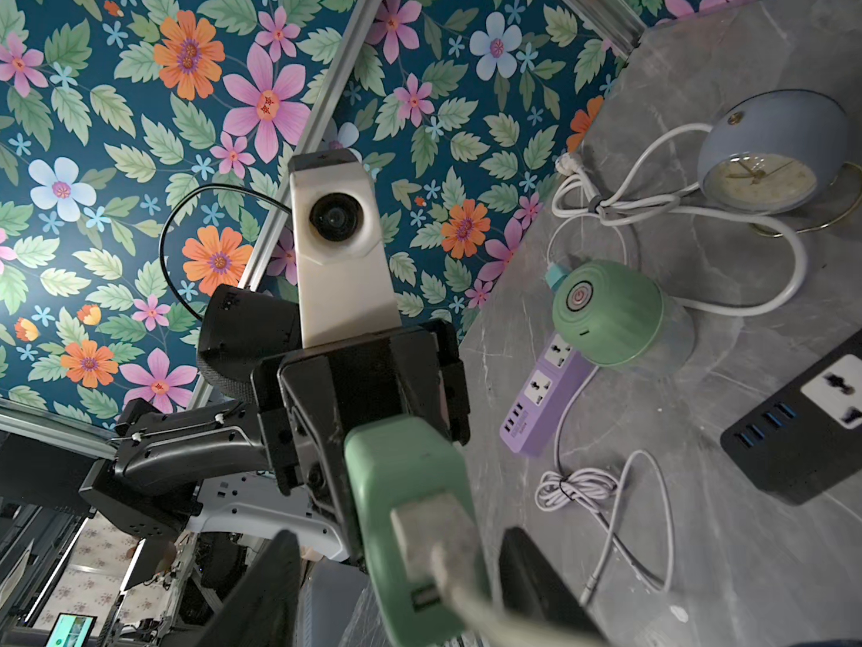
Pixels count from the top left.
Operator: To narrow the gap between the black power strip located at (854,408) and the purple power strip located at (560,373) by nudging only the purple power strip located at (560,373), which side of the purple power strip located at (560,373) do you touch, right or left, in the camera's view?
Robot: left
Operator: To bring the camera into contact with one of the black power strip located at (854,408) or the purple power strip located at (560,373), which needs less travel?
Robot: the black power strip
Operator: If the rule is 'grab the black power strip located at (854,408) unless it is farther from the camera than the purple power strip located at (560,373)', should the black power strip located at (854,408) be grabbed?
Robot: yes
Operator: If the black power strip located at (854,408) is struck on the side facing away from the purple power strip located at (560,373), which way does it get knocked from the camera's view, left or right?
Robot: left
